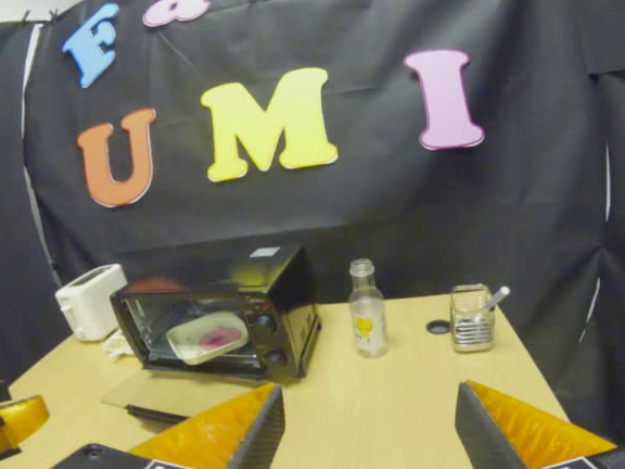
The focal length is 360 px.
> Tell me the distance from the camera to the surface at (421,204).
That's 800mm.
> Tell me the distance from the camera to the surface at (486,202).
That's 764mm.
> Tell me the distance from the camera to the surface at (180,210).
That's 922mm.
> Tell me the distance from the camera to the surface at (417,219).
That's 809mm.
> Tell me the distance from the camera to the surface at (541,269).
That's 762mm.
